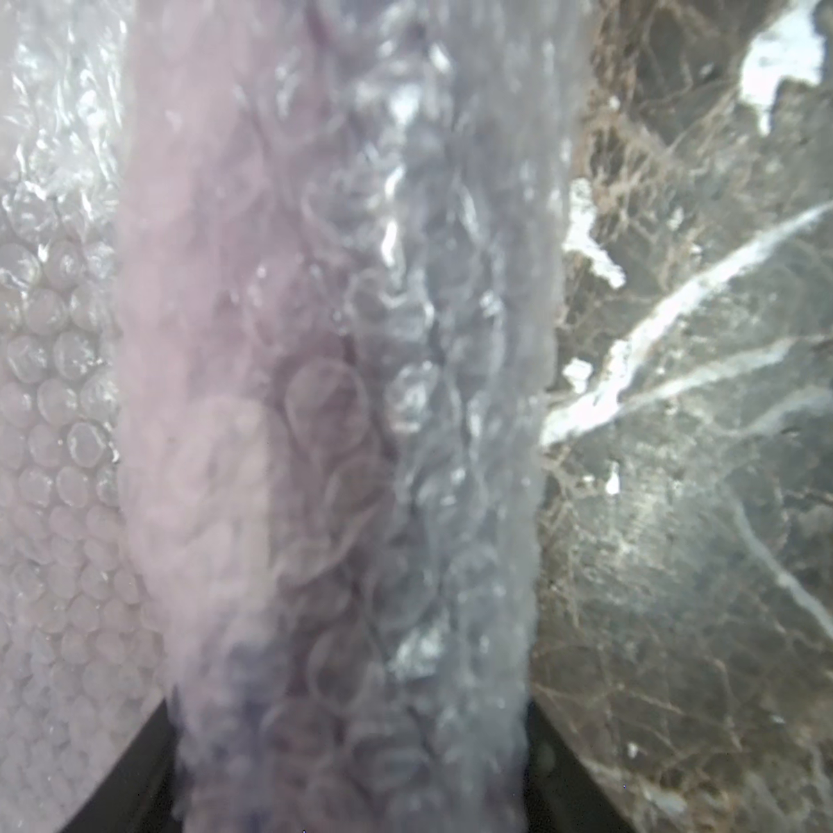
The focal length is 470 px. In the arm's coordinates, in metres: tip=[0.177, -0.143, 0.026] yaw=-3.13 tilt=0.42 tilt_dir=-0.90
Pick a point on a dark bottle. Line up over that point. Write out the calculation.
Dark bottle: pixel (266, 721)
Spot straight below the gripper: (368, 627)
Offset right in the image ~ -0.001 m
Offset up in the image ~ 0.020 m, ignoring height (the point only appears below the landing spot because of the viewpoint)
Image right, in the arm's axes = (cos(yaw), sin(yaw)) = (cos(-3.13), sin(-3.13)) = (-1.000, -0.012)
Image up, in the arm's axes = (-sin(yaw), cos(yaw)) = (0.012, -1.000)
Move = offset right * image right + offset up * image up = -0.001 * (-1.000, -0.012) + 0.020 * (0.012, -1.000) = (0.001, -0.020) m
Target = tip + move = (0.177, -0.143) + (0.001, -0.020) = (0.178, -0.163) m
Distance to move = sqrt(0.001**2 + (-0.020)**2) = 0.02002 m
Lined up before moving (within 0.02 m)? 0.02002 >= 0.02, so no
